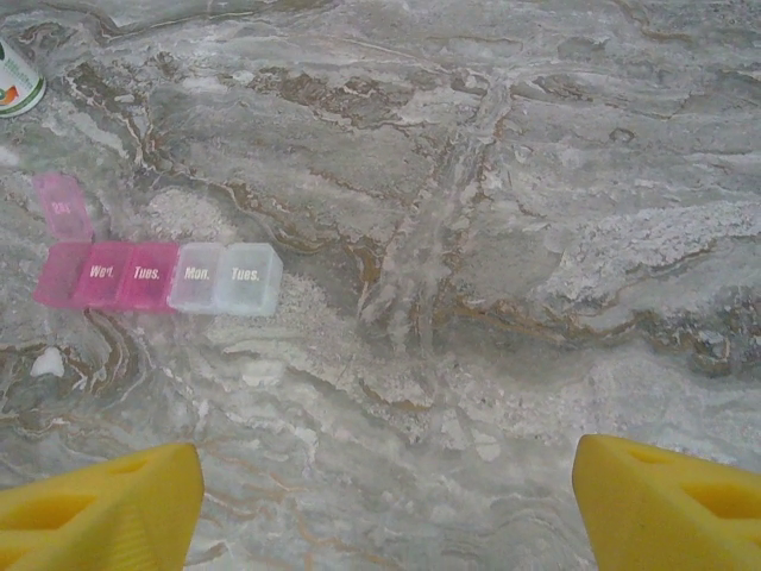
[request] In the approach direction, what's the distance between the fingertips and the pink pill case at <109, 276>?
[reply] 17.3 centimeters
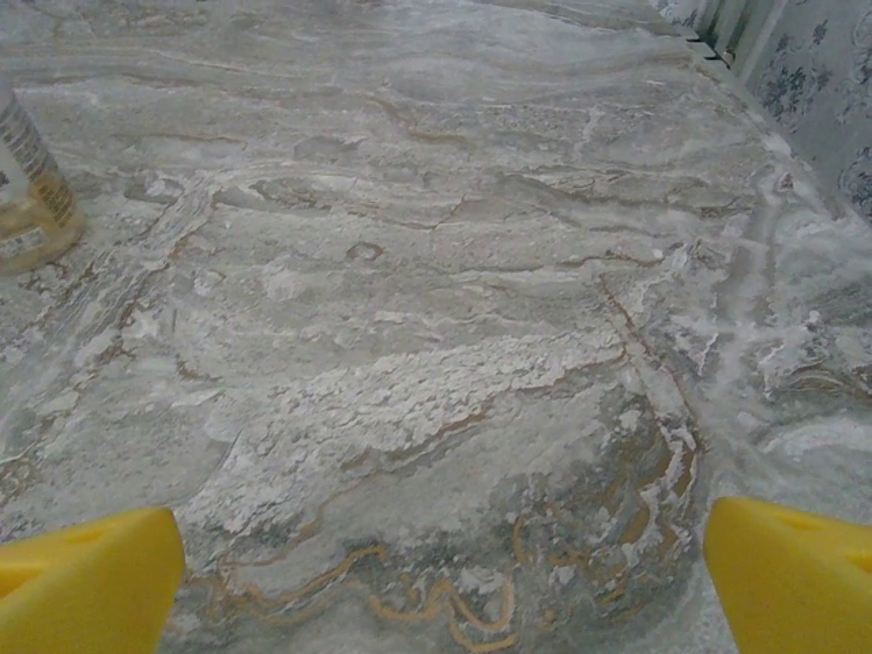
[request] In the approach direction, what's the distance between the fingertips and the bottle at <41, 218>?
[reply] 12.6 centimeters
